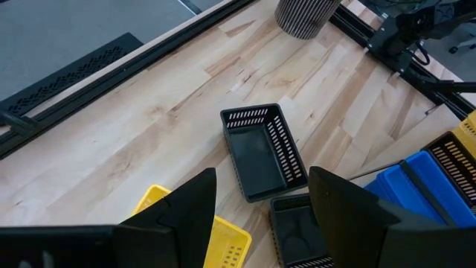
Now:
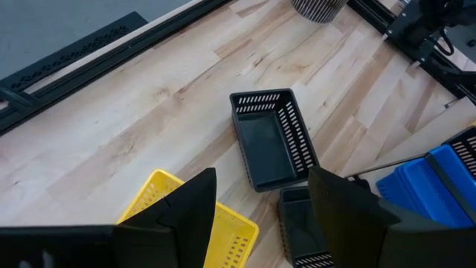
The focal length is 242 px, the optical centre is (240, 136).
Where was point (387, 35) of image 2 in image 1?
[367, 48]
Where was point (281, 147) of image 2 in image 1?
[271, 158]
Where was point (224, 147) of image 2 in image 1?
[217, 161]
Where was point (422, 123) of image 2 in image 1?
[405, 130]
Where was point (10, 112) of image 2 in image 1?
[11, 135]
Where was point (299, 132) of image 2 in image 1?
[287, 144]
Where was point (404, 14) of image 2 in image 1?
[382, 29]
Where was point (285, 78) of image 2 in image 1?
[273, 93]
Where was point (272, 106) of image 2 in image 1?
[261, 120]
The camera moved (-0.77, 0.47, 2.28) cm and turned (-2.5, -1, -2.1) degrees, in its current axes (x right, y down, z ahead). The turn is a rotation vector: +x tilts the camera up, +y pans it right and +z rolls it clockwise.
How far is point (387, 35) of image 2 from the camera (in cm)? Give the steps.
Same point in image 1: (367, 48)
Lens distortion: small
With the camera's turn undone = (367, 48) rotated by (2.5, 1, 2.1) degrees = (378, 40)
Disparity in x = 378 − 387 = -9 px, too small to triangulate
Estimated depth ≈ 61.4 cm
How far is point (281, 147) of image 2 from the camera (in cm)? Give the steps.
Same point in image 1: (271, 158)
Lens distortion: small
With the camera's turn undone = (271, 158) rotated by (2.5, 1, 2.1) degrees = (275, 149)
Disparity in x = 275 − 281 = -6 px, too small to triangulate
Estimated depth ≈ 42.6 cm
